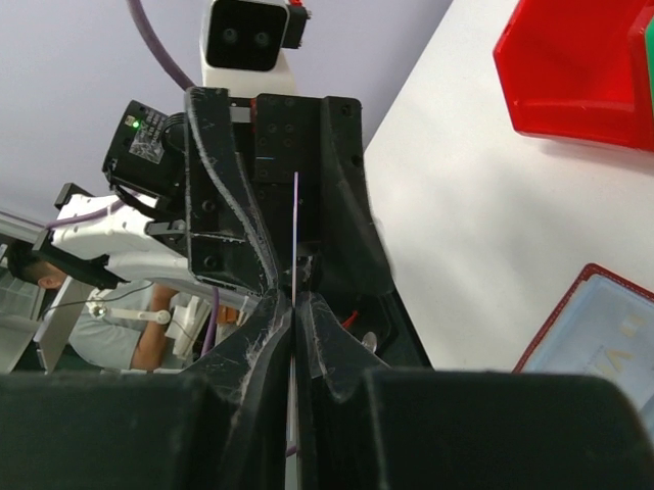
> From the camera, how far is pixel 149,452, in centimetres? Leave out the unit.
2.9
> Judging from the image, how far is pixel 244,360 from pixel 366,280, in centimetres? Leave out the unit.
11.6
> How far is pixel 262,151 from me, looking through this camera, in centimetres? Leave out the unit.
22.6
> Please report the distance between the lens and pixel 54,110. Give it in centimetres. Leave out the unit.
62.6
> Which is more close to camera, pixel 76,432 or pixel 366,280?
pixel 76,432
> how far pixel 76,432 from pixel 149,452
Give it in centimetres. Leave out the unit.
0.6
> Tell me whether pixel 311,190 is closer to the camera than pixel 244,360.
No
